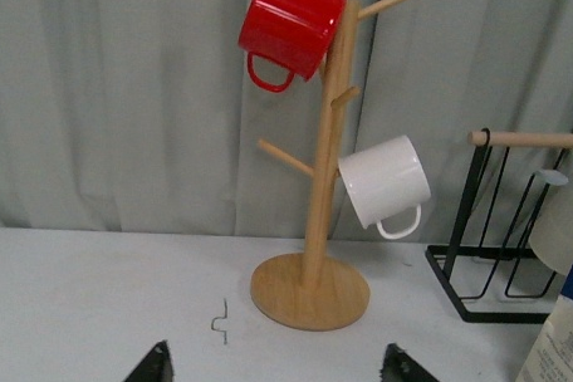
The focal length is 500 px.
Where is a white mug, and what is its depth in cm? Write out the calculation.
Location: (385, 185)
Edge pixels: (352, 205), (426, 177)
Size in the image = sqrt((426 - 352)^2 + (205 - 177)^2) = 79 px
True size: about 6.7 cm
Depth = focal length * true size / size in the image = 500 * 6.7 / 79 = 42.4 cm
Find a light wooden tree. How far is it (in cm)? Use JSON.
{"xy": [316, 202], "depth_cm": 47.3}
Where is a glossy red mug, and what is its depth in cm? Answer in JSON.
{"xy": [290, 23], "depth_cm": 37.1}
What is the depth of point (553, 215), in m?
0.46
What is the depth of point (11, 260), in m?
0.59
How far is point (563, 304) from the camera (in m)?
0.36
